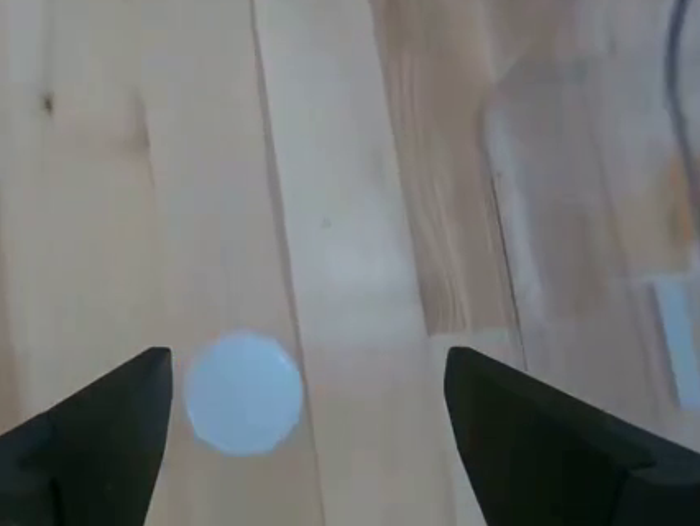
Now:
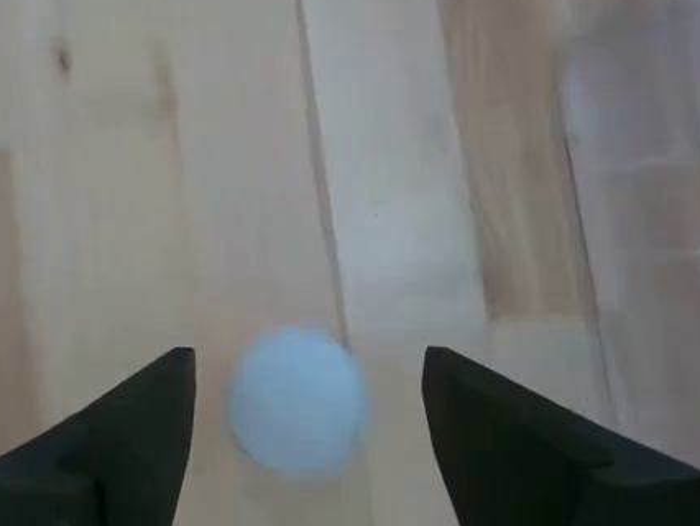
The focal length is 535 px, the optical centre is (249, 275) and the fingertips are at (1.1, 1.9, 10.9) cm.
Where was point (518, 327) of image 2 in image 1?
[452, 340]
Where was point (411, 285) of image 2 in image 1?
[357, 299]
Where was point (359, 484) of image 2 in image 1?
[309, 476]
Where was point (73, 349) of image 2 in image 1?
[53, 360]
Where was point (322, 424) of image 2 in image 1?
[266, 412]
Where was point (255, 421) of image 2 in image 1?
[208, 409]
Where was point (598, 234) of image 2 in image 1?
[522, 259]
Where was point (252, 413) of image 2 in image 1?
[205, 402]
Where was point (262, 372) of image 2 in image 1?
[216, 372]
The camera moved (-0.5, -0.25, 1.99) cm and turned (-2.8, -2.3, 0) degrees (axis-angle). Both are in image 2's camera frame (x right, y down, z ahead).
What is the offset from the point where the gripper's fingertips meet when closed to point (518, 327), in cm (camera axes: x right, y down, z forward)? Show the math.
In image 1: (452, 340)
Lens distortion: small
Without the rotation = (452, 340) rotated by (2.8, 2.3, 0) degrees = (476, 314)
Shift in x = 476 − 518 = -42 px
Pixels from centre = 476 − 249 = 227 px
Depth = (focal length × move right − pixels from centre × move ahead) ÷ shift = (535 × (-0.5) − 227 × 1.99) ÷ (-42) = (-267.5 − 451.73) ÷ (-42) = -719.23 ÷ (-42) = 17.1 cm
Right of the camera = (x − centre x) × depth ÷ focal length = (518 − 249) × 17.1 ÷ 535 = 8.6 cm
Down from the camera = (y − centre y) × depth ÷ focal length = (327 − 275) × 17.1 ÷ 535 = 1.7 cm
Offset = (right, down, depth) − fingertips = (8.6, 1.7, 17.1) − (1.1, 1.9, 10.9) = (7.5, -0.2, 6.2) cm
Would the fingertips close on that exact spot? no
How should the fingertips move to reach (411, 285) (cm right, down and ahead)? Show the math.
In image 1: (357, 299)
Lens distortion: small
Without the rotation = (357, 299) rotated by (2.8, 2.3, 0) degrees = (379, 273)
Shift in x = 379 − 411 = -32 px
Pixels from centre = 379 − 249 = 130 px
Depth = (focal length × move right − pixels from centre × move ahead) ÷ shift = (535 × (-0.5) − 130 × 1.99) ÷ (-32) = (-267.5 − 258.7) ÷ (-32) = -526.2 ÷ (-32) = 16.4 cm
Right of the camera = (x − centre x) × depth ÷ focal length = (411 − 249) × 16.4 ÷ 535 = 5.0 cm
Down from the camera = (y − centre y) × depth ÷ focal length = (285 − 275) × 16.4 ÷ 535 = 0.3 cm
Offset = (right, down, depth) − fingertips = (5.0, 0.3, 16.4) − (1.1, 1.9, 10.9) = (3.9, -1.6, 5.5) cm
Would the fingertips close on that exact spot? no
